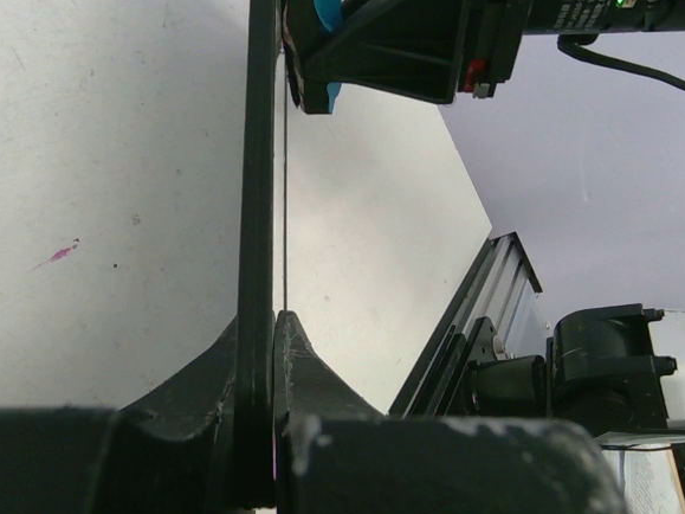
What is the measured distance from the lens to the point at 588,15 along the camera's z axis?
23.1 centimetres

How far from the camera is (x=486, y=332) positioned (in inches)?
20.89

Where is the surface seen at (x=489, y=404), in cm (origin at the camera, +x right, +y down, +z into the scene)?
(12.3, 12.4, 44.5)

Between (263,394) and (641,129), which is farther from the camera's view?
(641,129)

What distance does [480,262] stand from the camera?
2.010ft

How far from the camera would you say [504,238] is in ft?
2.253

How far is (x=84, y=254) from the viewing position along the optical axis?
8.33 inches

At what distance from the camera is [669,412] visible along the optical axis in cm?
37.0

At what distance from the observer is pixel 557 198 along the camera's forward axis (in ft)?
2.199

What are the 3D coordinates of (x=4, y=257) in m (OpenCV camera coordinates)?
(-0.130, 0.000, 0.184)

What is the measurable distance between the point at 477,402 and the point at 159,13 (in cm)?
38.2

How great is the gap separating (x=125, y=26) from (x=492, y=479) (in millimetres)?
303

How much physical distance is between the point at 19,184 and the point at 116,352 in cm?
8.1

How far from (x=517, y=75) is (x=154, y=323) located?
55.2 cm

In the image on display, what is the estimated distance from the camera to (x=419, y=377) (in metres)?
0.415

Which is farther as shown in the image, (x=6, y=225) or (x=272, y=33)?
(x=6, y=225)

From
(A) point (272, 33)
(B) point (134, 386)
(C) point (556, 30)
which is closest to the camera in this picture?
(A) point (272, 33)

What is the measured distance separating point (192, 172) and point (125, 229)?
6.0 cm

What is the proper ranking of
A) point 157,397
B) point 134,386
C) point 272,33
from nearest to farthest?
point 157,397 < point 272,33 < point 134,386

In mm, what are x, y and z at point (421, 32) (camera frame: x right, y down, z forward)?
(37, -106, 248)

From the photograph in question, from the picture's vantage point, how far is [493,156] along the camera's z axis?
0.677 meters

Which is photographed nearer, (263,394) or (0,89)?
(263,394)

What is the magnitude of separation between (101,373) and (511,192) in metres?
0.596
